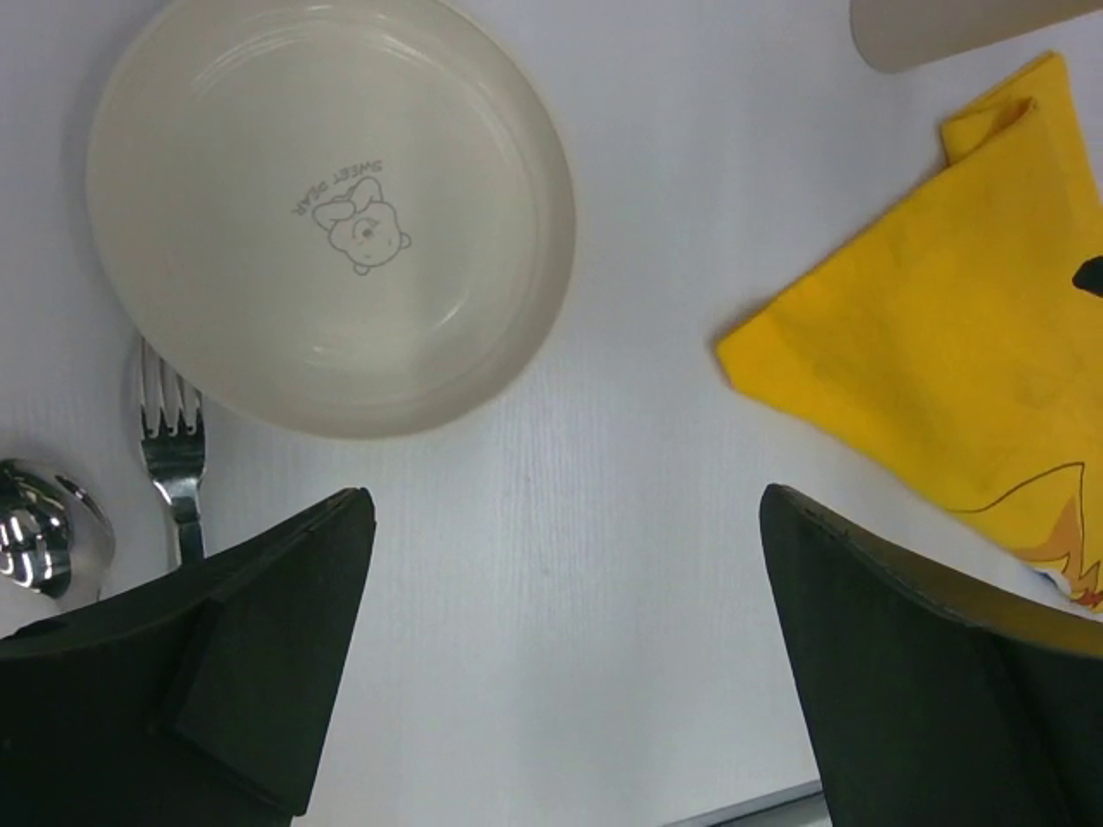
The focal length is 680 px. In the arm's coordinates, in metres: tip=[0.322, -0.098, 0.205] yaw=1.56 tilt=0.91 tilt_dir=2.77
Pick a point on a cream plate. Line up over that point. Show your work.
Cream plate: pixel (331, 198)
Going straight down, the gripper lands at: (407, 441)
Gap right in the picture ~ -0.033 m
Gap up in the picture ~ 0.110 m
Picture right, in the arm's axes = (cos(yaw), sin(yaw)) = (cos(1.56), sin(1.56)) = (0.011, 1.000)
Picture up, in the arm's axes = (-sin(yaw), cos(yaw)) = (-1.000, 0.011)
Move = gap right * picture right + gap up * picture up = -0.033 * (0.011, 1.000) + 0.110 * (-1.000, 0.011) = (-0.110, -0.032) m
Target = tip + move = (0.322, -0.098) + (-0.110, -0.032) = (0.212, -0.130) m
Length of the move = sqrt((-0.110)**2 + (-0.032)**2) = 0.115 m
Lined up before moving (within 0.02 m)? 0.115 >= 0.02, so no
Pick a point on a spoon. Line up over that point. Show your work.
Spoon: pixel (56, 533)
Going straight down, the gripper lands at: (407, 441)
Gap right in the picture ~ -0.136 m
Gap up in the picture ~ -0.028 m
Picture right, in the arm's axes = (cos(yaw), sin(yaw)) = (cos(1.56), sin(1.56)) = (0.011, 1.000)
Picture up, in the arm's axes = (-sin(yaw), cos(yaw)) = (-1.000, 0.011)
Move = gap right * picture right + gap up * picture up = -0.136 * (0.011, 1.000) + (-0.028) * (-1.000, 0.011) = (0.027, -0.136) m
Target = tip + move = (0.322, -0.098) + (0.027, -0.136) = (0.349, -0.234) m
Length of the move = sqrt(0.027**2 + (-0.136)**2) = 0.139 m
Lined up before moving (within 0.02 m)? 0.139 >= 0.02, so no
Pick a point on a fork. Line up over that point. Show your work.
Fork: pixel (174, 440)
Going straight down, the gripper lands at: (407, 441)
Gap right in the picture ~ -0.096 m
Gap up in the picture ~ 0.005 m
Picture right, in the arm's axes = (cos(yaw), sin(yaw)) = (cos(1.56), sin(1.56)) = (0.011, 1.000)
Picture up, in the arm's axes = (-sin(yaw), cos(yaw)) = (-1.000, 0.011)
Move = gap right * picture right + gap up * picture up = -0.096 * (0.011, 1.000) + 0.005 * (-1.000, 0.011) = (-0.006, -0.096) m
Target = tip + move = (0.322, -0.098) + (-0.006, -0.096) = (0.316, -0.194) m
Length of the move = sqrt((-0.006)**2 + (-0.096)**2) = 0.096 m
Lined up before moving (within 0.02 m)? 0.096 >= 0.02, so no
